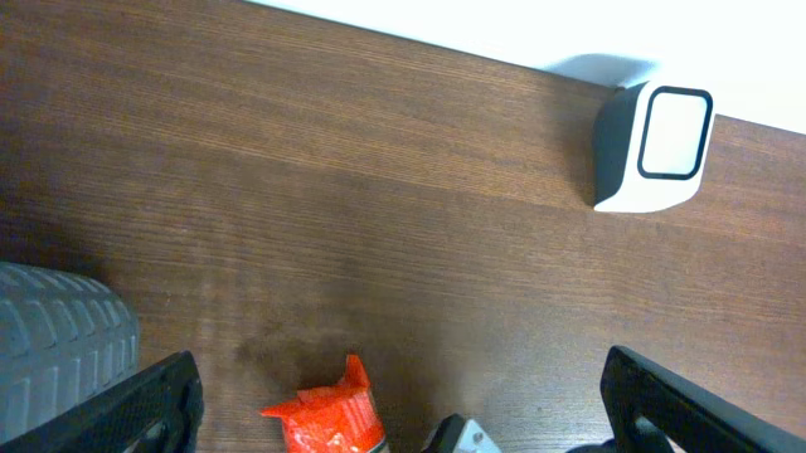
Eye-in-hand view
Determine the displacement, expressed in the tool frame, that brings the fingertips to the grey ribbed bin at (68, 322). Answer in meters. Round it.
0.19m left, then 0.08m down, then 0.11m forward
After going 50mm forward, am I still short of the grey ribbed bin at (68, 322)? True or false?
true
